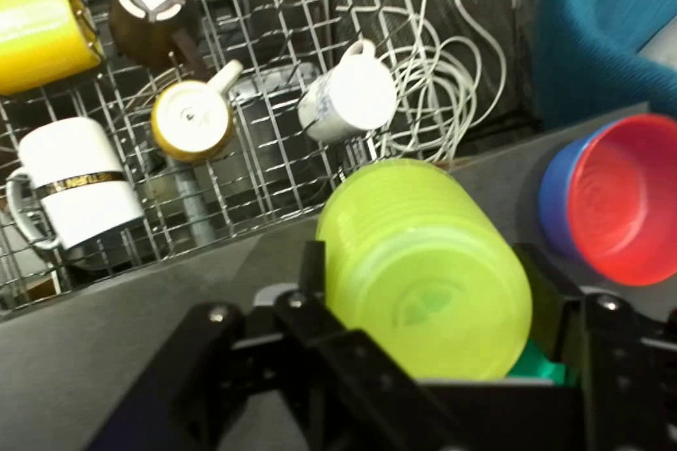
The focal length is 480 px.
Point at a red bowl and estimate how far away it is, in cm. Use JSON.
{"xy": [646, 197], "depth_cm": 38.3}
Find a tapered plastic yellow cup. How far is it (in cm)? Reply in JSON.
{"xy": [425, 270], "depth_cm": 13.6}
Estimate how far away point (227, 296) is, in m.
0.328
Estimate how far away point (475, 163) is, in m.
0.368
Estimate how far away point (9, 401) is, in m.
0.298
